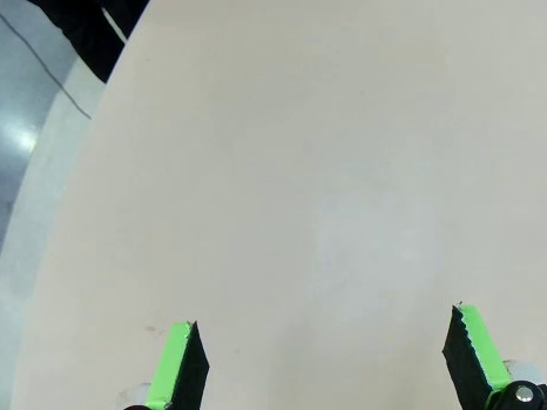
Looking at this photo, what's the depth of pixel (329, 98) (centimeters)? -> 42.1 cm.
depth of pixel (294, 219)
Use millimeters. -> 397 mm.
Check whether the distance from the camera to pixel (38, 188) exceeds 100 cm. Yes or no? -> Yes.
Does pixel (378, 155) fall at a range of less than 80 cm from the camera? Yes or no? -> Yes.
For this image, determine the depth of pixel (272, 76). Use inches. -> 17.4 in.
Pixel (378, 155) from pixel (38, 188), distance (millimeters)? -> 1722 mm.
